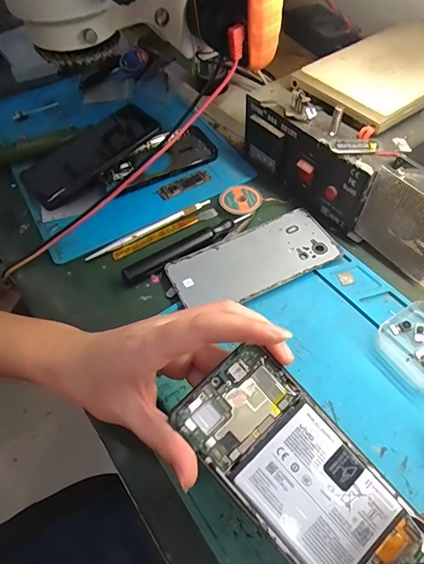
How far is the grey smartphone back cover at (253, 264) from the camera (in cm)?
37.0
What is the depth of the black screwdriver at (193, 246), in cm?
38.3
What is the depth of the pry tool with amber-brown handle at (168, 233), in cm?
41.2
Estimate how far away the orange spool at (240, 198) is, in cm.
42.3
